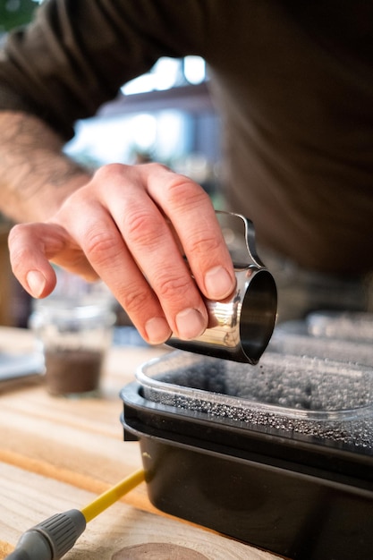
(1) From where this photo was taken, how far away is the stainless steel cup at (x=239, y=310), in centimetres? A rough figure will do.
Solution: 38 centimetres
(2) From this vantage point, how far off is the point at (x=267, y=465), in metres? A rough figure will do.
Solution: 0.35 metres
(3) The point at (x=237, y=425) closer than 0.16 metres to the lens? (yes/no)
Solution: No
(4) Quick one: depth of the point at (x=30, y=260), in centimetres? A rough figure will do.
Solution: 40 centimetres
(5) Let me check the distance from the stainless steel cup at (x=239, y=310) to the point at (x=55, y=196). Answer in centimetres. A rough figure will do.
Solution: 22 centimetres
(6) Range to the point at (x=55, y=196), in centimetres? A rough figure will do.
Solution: 55 centimetres
